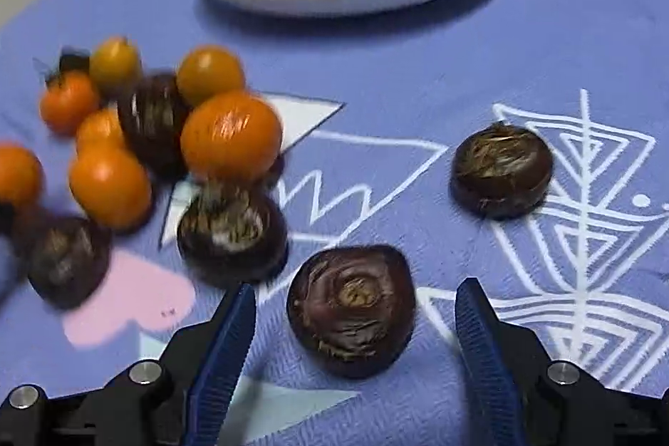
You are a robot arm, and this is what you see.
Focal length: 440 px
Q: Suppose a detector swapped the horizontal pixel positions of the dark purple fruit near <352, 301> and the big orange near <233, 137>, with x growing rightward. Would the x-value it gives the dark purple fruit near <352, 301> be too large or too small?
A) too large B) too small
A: B
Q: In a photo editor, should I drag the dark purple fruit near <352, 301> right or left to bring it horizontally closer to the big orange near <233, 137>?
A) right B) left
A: B
